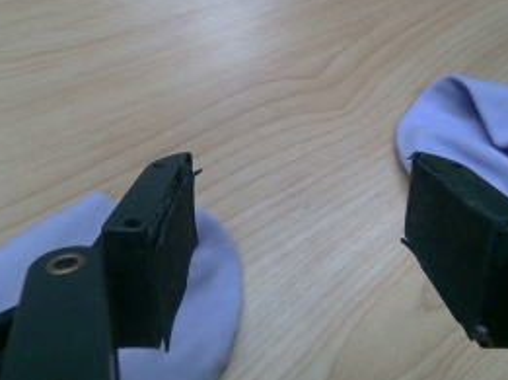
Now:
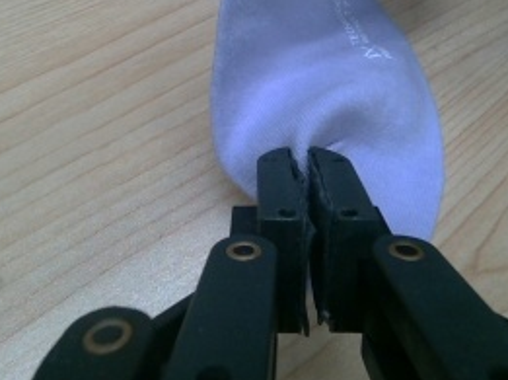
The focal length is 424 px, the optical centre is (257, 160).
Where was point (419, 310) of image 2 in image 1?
on the gripper
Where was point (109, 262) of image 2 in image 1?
out of view
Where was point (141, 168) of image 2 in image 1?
out of view
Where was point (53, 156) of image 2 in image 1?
out of view
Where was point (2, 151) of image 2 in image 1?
out of view
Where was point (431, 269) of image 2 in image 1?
on the gripper
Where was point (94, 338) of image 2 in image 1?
on the gripper
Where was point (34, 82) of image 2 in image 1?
out of view
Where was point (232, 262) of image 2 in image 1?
on the gripper
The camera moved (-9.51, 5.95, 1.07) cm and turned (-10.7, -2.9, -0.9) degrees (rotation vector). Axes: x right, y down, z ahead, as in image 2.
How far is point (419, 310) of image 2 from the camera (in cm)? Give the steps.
Same point in image 1: it moves with the camera, so can't triangulate
Depth ~ 5.6 cm
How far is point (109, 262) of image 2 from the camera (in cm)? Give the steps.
Same point in image 1: out of view, so can't triangulate
Depth ~ 12.0 cm
